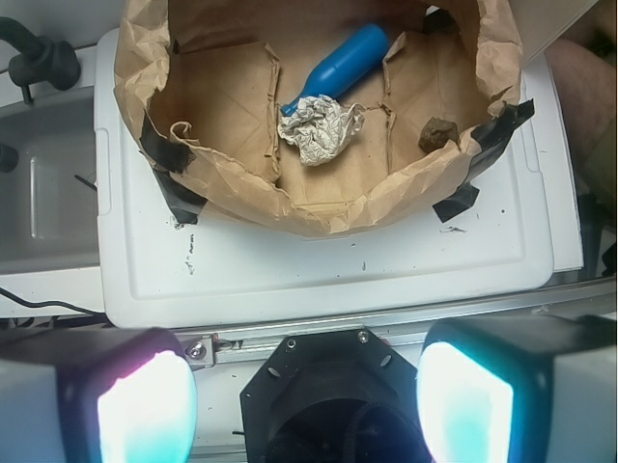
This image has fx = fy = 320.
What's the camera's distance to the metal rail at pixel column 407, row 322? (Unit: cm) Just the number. 28.1
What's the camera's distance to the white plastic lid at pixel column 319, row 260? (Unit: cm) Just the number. 28.6
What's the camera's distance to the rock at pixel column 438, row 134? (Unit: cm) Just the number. 25.9
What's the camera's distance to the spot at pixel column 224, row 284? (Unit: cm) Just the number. 28.7
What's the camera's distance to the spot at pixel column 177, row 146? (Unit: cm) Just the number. 15.9
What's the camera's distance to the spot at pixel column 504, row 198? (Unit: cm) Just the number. 28.6
